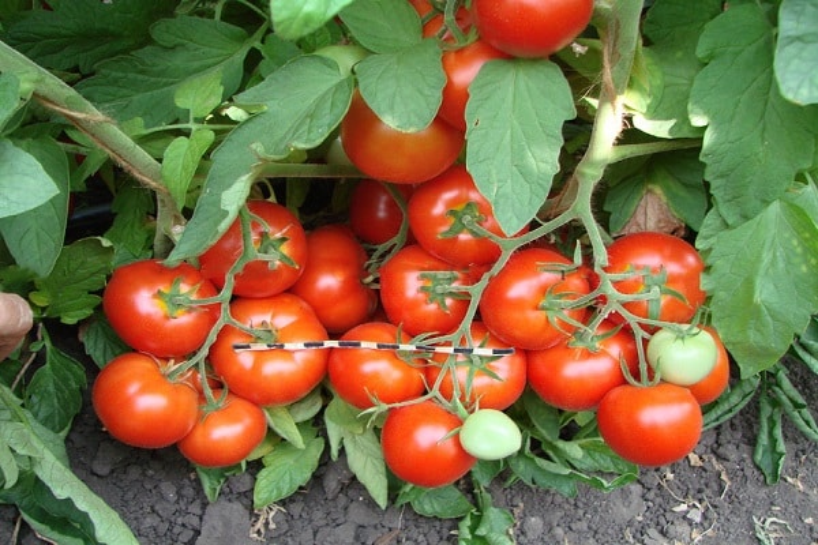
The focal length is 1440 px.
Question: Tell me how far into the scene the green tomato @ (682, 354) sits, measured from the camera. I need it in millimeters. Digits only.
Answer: 1016

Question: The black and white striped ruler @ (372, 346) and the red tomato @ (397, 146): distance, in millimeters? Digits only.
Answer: 160

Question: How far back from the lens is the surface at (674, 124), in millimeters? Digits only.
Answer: 1033

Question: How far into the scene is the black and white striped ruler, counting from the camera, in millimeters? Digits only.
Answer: 1063

